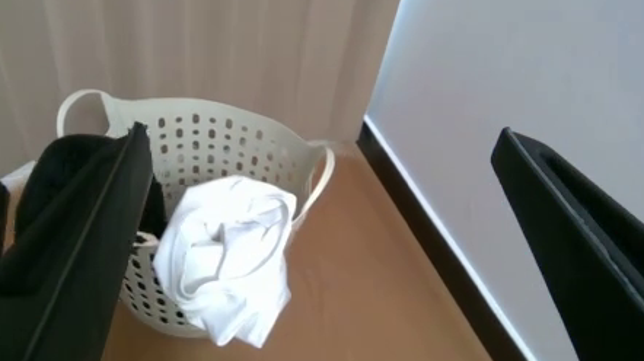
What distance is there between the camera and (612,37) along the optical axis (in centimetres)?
67.0

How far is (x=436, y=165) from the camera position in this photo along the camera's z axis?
107.3cm

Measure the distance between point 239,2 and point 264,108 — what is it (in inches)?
12.16

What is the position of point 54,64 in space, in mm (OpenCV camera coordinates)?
(-535, -232, 897)

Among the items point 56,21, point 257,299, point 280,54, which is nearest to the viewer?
point 257,299

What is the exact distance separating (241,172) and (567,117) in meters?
0.607

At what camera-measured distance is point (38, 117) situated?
1.004m

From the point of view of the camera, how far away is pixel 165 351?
2.843 feet

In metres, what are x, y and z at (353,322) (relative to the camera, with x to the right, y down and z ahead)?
(0.062, 0.286, 0.968)

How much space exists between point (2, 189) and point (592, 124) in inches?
46.32

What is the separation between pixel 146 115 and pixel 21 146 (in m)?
0.422

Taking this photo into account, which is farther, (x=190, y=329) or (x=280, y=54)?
(x=280, y=54)

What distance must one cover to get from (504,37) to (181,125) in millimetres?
624

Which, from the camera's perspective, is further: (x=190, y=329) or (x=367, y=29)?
(x=367, y=29)

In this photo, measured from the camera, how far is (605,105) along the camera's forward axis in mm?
693

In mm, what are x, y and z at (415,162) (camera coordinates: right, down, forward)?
(222, -45, 1145)

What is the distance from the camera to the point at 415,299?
103.5 centimetres

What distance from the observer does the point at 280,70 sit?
3.735ft

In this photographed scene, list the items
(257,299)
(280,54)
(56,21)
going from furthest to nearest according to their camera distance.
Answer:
(280,54), (56,21), (257,299)

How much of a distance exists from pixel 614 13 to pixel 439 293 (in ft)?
2.077

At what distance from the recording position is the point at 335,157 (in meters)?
1.320

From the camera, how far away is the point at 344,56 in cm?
118.0
